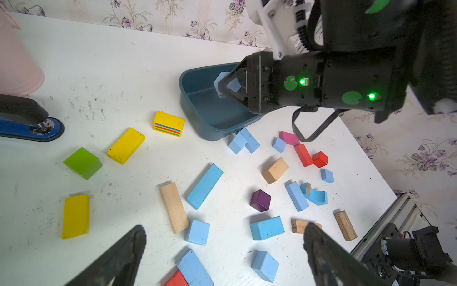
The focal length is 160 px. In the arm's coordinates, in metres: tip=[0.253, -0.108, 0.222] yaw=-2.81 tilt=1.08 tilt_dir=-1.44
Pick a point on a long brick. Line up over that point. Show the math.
Long brick: pixel (204, 186)
Where the gripper would land: (180, 244)
Gap right in the picture ≈ 0.031 m
Gap up in the picture ≈ 0.090 m
Picture right, in the arm's axes = (cos(yaw), sin(yaw)) = (cos(-2.81), sin(-2.81)) = (-0.946, -0.326)
Picture up, in the arm's axes = (-sin(yaw), cos(yaw)) = (0.326, -0.946)
Move = gap right × picture right + gap up × picture up = 0.031 × (-0.946, -0.326) + 0.090 × (0.326, -0.946) = (0.000, -0.095) m
Target = tip + move = (0.253, -0.108) + (0.000, -0.095) = (0.253, -0.203) m
Distance to move = √(0.000² + (-0.095)²) = 0.095 m
Lined up before the move (within 0.02 m)? 0.095 ≥ 0.02, so no
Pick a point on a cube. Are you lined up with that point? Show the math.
Cube: pixel (198, 233)
Where the gripper would land: (180, 244)
Gap right in the picture ≈ 0.023 m
Gap up in the picture ≈ 0.013 m
Picture right, in the arm's axes = (cos(yaw), sin(yaw)) = (cos(-2.81), sin(-2.81)) = (-0.946, -0.326)
Picture up, in the arm's axes = (-sin(yaw), cos(yaw)) = (0.326, -0.946)
Move = gap right × picture right + gap up × picture up = 0.023 × (-0.946, -0.326) + 0.013 × (0.326, -0.946) = (-0.018, -0.020) m
Target = tip + move = (0.253, -0.108) + (-0.018, -0.020) = (0.235, -0.128) m
Distance to move = √((-0.018)² + (-0.020)²) = 0.027 m
Lined up (within 0.02 m)? 0.027 ≥ 0.02, so no
